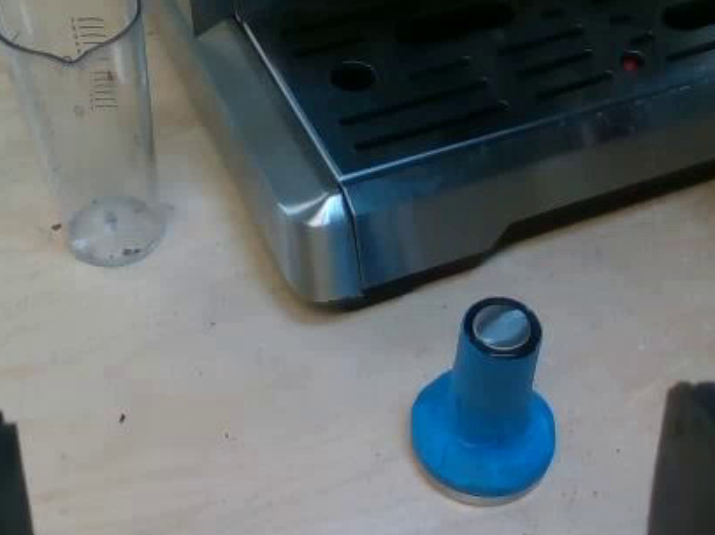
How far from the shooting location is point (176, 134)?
0.488 m

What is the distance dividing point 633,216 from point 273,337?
6.50 inches

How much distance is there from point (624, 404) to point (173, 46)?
256 mm

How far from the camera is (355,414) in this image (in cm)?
39.0

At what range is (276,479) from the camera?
0.371 meters

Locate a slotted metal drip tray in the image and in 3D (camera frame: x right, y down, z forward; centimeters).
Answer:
(564, 53), at (8.6, -8.9, 44.4)

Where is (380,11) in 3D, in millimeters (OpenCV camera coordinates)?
(10, -112, 461)

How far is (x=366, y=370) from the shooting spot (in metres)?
0.403

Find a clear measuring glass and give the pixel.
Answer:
(90, 123)

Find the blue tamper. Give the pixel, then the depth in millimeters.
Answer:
[487,404], 342 millimeters

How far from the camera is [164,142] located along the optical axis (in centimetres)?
48.4

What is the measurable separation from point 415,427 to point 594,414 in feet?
0.223

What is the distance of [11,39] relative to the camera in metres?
0.363

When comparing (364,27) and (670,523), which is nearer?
(670,523)

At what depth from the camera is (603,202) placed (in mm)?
465

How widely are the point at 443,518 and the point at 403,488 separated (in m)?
0.017

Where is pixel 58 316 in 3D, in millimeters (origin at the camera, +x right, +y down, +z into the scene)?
(-117, 19, 416)

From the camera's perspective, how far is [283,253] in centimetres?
40.2

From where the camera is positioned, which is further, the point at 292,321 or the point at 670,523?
the point at 292,321

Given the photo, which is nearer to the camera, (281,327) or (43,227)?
(281,327)
